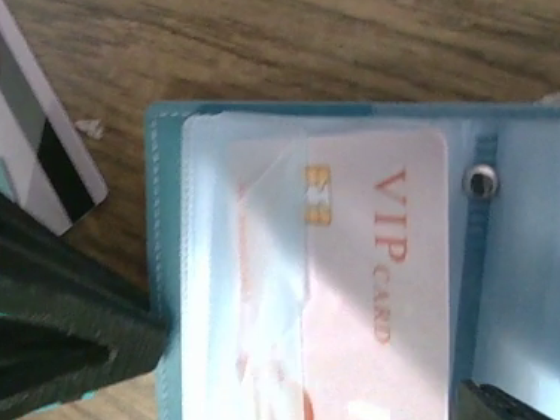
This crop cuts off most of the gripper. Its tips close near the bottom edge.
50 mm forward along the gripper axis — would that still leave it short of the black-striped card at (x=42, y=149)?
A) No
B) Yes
B
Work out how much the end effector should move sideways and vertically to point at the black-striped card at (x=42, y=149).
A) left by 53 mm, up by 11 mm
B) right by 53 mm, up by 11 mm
A
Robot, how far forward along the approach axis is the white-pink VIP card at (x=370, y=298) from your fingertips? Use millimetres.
20 mm
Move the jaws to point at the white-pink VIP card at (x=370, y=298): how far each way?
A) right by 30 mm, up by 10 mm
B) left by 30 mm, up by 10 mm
A
